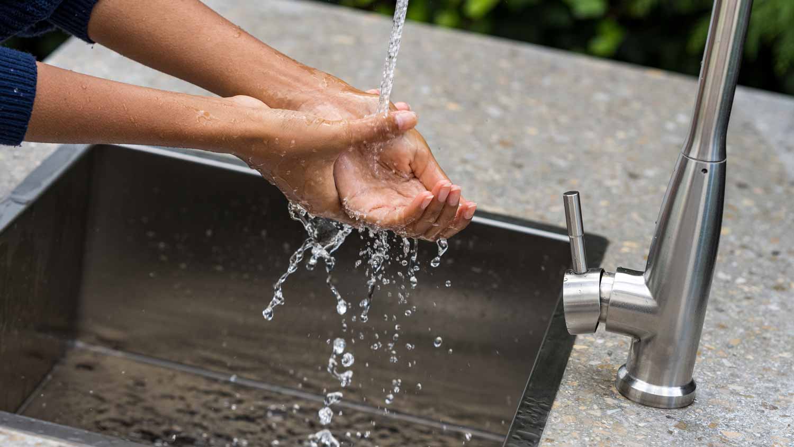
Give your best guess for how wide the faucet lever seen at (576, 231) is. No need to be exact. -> about 1 cm
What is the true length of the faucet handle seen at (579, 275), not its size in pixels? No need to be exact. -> about 9 cm
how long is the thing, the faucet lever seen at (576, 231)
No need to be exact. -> about 5 cm
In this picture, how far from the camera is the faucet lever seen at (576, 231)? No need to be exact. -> about 87 cm
